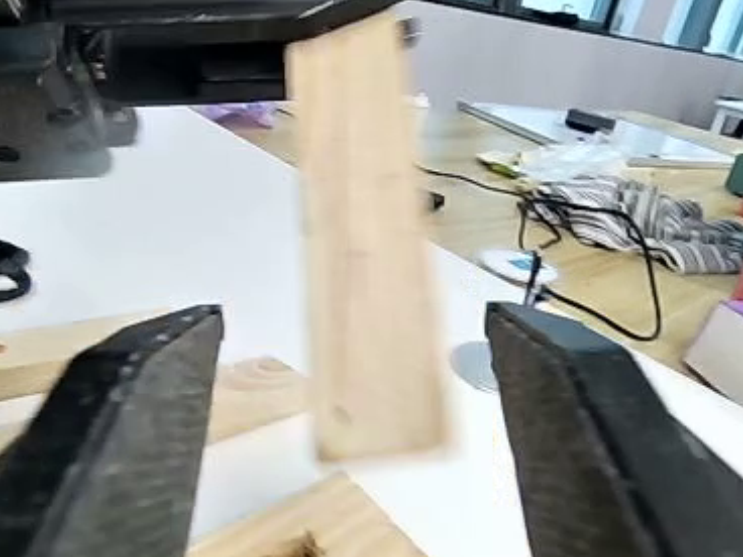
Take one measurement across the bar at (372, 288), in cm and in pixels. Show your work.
Physical size ≈ 9.2 cm
Edges: (355, 25), (383, 456)
Size in the image = √((383 − 355)² + (456 − 25)²) = 432 px
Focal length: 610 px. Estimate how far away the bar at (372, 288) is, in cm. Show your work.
Depth = focal length × physical size ÷ size in the image = 610 × 9.2 ÷ 432 = 13.0 cm
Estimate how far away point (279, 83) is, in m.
0.145
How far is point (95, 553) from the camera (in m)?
0.060
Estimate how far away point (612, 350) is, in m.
0.075
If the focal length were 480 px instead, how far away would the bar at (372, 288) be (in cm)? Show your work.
Depth = focal length × physical size ÷ size in the image = 480 × 9.2 ÷ 432 = 10.2 cm
